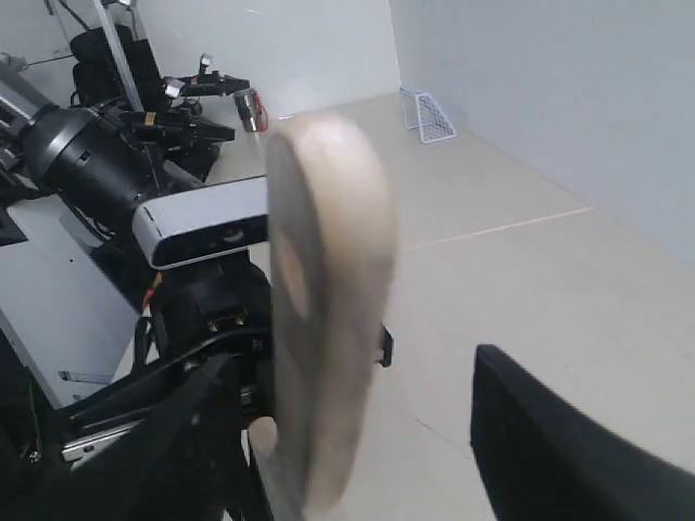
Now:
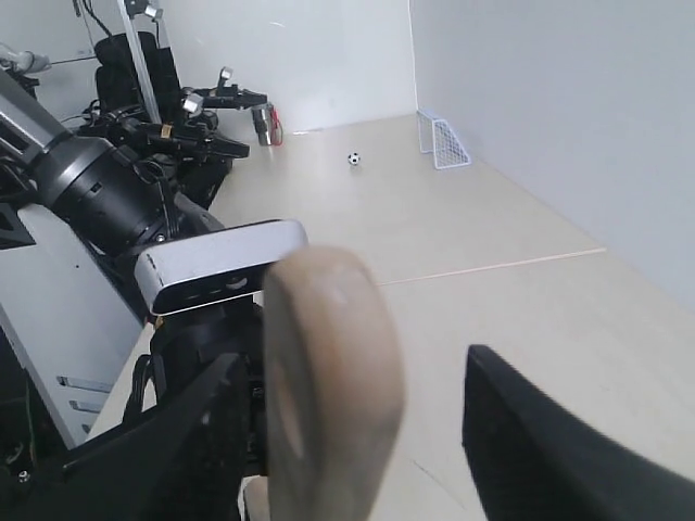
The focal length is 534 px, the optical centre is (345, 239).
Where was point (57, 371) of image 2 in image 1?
[58, 366]
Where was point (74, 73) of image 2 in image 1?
[51, 72]
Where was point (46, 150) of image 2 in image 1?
[32, 122]
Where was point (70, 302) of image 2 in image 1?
[65, 297]
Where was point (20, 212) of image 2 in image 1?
[9, 209]
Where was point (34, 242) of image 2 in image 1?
[26, 239]
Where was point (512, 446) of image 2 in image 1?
on the gripper
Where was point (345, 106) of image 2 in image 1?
[329, 88]
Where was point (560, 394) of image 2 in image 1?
[554, 345]
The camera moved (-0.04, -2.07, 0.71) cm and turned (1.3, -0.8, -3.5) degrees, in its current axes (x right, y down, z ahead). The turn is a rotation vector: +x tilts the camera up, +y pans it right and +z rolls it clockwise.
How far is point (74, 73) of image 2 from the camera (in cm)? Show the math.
In image 1: (51, 72)
Lens distortion: small
Without the rotation = (51, 72) rotated by (-1.3, 0.8, 3.5) degrees = (73, 69)
Disparity in y = 69 − 73 = -4 px, too small to triangulate
Estimated depth ≈ 283.8 cm
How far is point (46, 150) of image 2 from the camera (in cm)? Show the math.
In image 1: (32, 122)
Lens distortion: small
Without the rotation = (32, 122) rotated by (-1.3, 0.8, 3.5) degrees = (51, 117)
Disparity in y = 117 − 150 = -33 px
Pixels from centre = 117 − 239 = -122 px
Depth = (focal length × move down − pixels from centre × move ahead) / disparity = (534 × (-2.07) − (-122) × 0.71) / (-33) = (-1105.38 − (-86.62)) / (-33) = -1018.76 / (-33) = 30.9 cm
